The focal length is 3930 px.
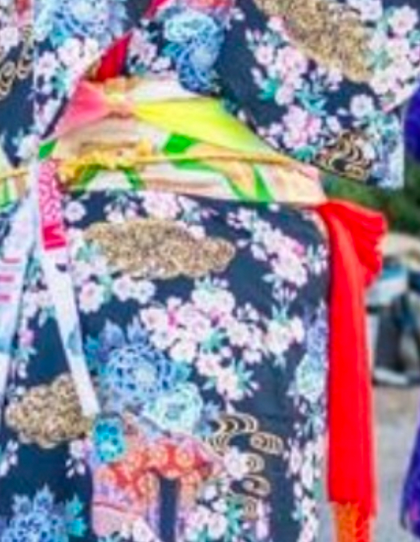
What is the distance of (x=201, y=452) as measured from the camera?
5.95 m

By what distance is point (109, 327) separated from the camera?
19.6ft

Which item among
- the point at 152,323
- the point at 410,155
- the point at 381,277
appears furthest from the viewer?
the point at 381,277

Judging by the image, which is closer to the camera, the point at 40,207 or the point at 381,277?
the point at 40,207

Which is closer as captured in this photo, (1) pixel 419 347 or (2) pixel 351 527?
(2) pixel 351 527

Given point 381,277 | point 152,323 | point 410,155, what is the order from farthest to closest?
point 381,277, point 410,155, point 152,323

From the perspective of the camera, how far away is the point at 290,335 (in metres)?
6.09

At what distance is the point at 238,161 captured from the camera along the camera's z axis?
20.1ft

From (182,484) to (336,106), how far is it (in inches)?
26.5

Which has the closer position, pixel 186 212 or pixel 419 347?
pixel 186 212

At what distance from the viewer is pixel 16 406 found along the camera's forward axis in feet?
19.7

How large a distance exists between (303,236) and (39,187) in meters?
0.43

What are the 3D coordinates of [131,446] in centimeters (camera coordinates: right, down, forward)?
(-12, 27, 593)

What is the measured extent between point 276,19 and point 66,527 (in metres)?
0.86

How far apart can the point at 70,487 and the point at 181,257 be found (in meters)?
0.39

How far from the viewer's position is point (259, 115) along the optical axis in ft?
20.1

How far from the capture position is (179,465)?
5.95 m

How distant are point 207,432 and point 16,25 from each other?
2.36ft

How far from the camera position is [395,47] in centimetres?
621

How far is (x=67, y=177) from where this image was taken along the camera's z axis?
609cm

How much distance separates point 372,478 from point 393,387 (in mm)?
6916

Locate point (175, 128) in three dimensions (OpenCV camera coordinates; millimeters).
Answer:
(-54, -221, 6105)

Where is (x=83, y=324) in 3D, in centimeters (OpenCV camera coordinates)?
(-19, 8, 598)
